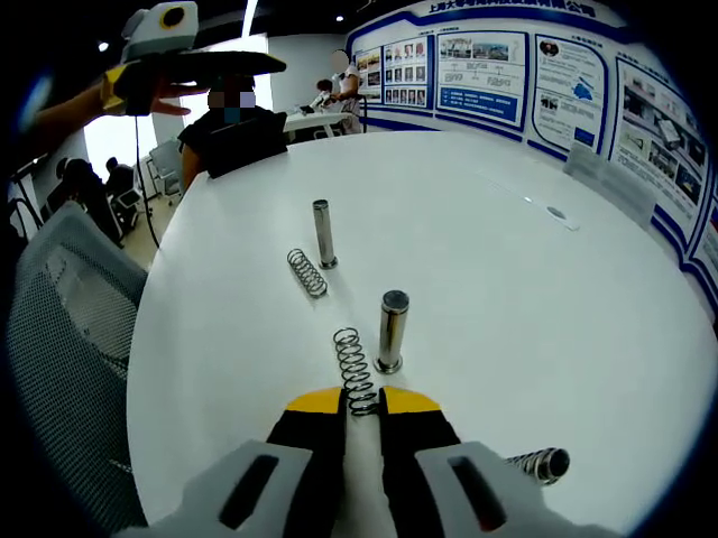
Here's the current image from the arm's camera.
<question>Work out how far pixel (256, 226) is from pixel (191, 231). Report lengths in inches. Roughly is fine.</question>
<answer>The distance is about 5 in.</answer>
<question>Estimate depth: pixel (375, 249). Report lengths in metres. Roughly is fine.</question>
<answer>Close to 0.22 m.</answer>
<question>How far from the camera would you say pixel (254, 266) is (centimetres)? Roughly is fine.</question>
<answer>Approximately 20 cm.</answer>
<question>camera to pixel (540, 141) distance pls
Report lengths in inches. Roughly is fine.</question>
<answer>Pixel (540, 141) sits about 53 in away.</answer>
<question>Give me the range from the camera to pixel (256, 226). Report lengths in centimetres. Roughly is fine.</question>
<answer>Somewhere near 26 cm.</answer>
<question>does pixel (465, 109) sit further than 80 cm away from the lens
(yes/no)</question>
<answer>yes</answer>
